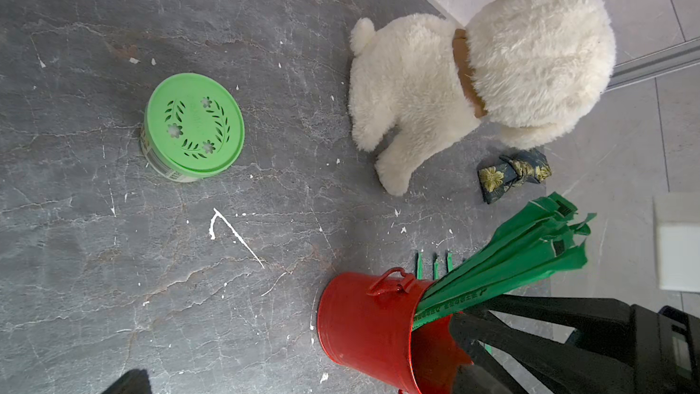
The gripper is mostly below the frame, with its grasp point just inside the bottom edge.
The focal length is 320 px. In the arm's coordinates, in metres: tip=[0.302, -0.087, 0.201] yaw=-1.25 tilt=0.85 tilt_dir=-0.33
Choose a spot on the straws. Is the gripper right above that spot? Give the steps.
Straws: at (503, 261)
Spot straight below the gripper: (165, 316)
Error right in the picture ≈ 0.163 m
Error up in the picture ≈ 0.037 m
Picture right, in the arm's axes = (cos(yaw), sin(yaw)) = (cos(-1.25), sin(-1.25)) = (0.315, -0.949)
Picture up, in the arm's axes = (-sin(yaw), cos(yaw)) = (0.949, 0.315)
Move = error right · picture right + error up · picture up = 0.163 · (0.315, -0.949) + 0.037 · (0.949, 0.315) = (0.086, -0.143) m
Goal = tip + move = (0.302, -0.087) + (0.086, -0.143) = (0.388, -0.230) m
Distance to move = √(0.086² + (-0.143)²) = 0.167 m
Lined up (within 0.02 m)? 0.167 ≥ 0.02, so no
